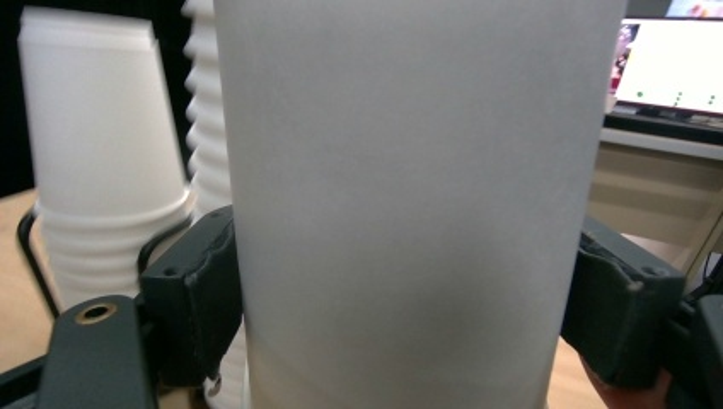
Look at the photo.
### Let me know how far beyond the surface at column 643, row 130 the surface at column 611, row 212 sits along the viewing direction. Don't use digits.
eighteen inches

### Let me know the depth of the surface at column 659, row 171. Don't use digits.
fifty-five inches

### The surface at column 642, row 300 or the lit monitor @ column 674, row 60, farther from camera?
the lit monitor @ column 674, row 60

### Report the depth value at the surface at column 609, row 244. Don't use digits.
three inches

### Please estimate how far the lit monitor @ column 674, row 60 lies from the surface at column 609, row 244. Don't use digits.
seventy-nine inches

